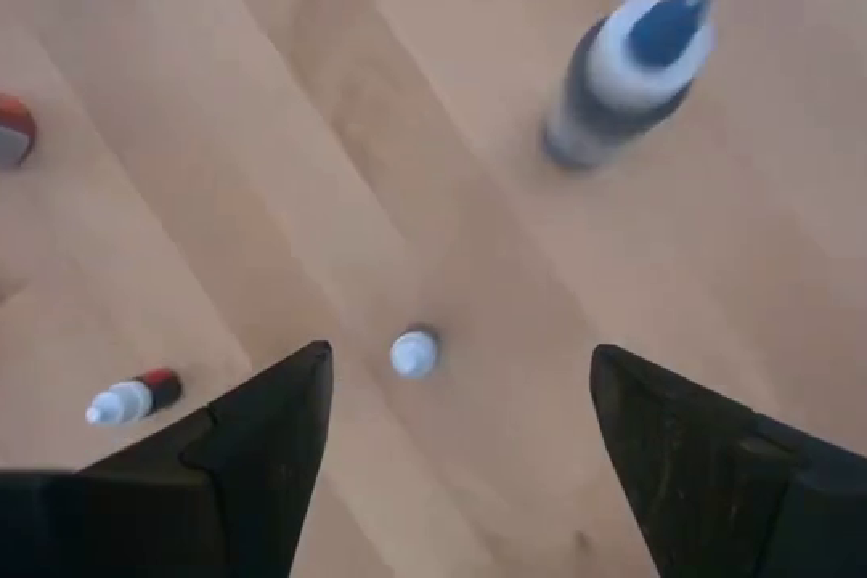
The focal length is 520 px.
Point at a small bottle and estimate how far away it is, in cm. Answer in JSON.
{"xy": [641, 53], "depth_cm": 13.6}
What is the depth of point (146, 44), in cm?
24.4
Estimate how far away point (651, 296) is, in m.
0.222
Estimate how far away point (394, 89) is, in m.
0.231
